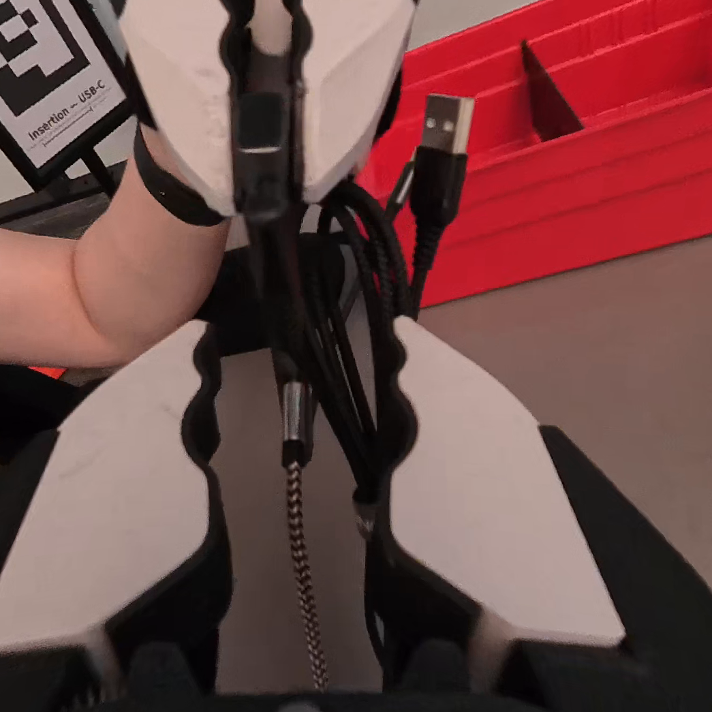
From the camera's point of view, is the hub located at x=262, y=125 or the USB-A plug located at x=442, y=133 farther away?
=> USB-A plug
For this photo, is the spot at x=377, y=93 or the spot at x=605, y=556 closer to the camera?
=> spot at x=605, y=556
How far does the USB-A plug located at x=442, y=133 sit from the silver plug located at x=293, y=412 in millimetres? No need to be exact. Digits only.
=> 75
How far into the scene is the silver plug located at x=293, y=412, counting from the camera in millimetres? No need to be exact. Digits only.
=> 129
